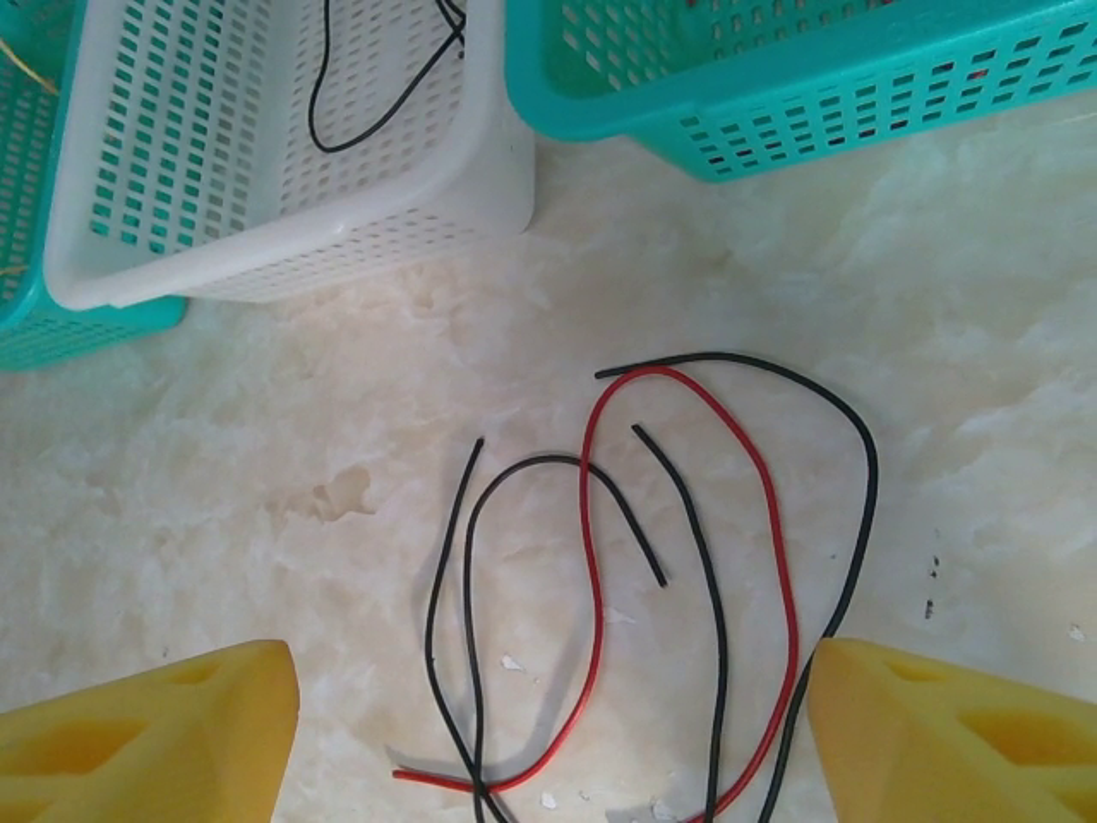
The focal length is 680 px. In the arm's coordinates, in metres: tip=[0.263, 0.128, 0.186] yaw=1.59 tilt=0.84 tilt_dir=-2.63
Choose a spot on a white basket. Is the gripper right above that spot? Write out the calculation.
White basket: pixel (196, 189)
Going straight down, the gripper lands at: (778, 627)
Gap right in the image ~ -0.295 m
Gap up in the image ~ 0.244 m
Image right, in the arm's axes = (cos(yaw), sin(yaw)) = (cos(1.59), sin(1.59)) = (-0.019, 1.000)
Image up, in the arm's axes = (-sin(yaw), cos(yaw)) = (-1.000, -0.019)
Move = gap right * image right + gap up * image up = -0.295 * (-0.019, 1.000) + 0.244 * (-1.000, -0.019) = (-0.238, -0.300) m
Target = tip + move = (0.263, 0.128) + (-0.238, -0.300) = (0.025, -0.172) m
Length of the move = sqrt((-0.238)**2 + (-0.300)**2) = 0.383 m
Lined up (within 0.02 m)? 0.383 >= 0.02, so no
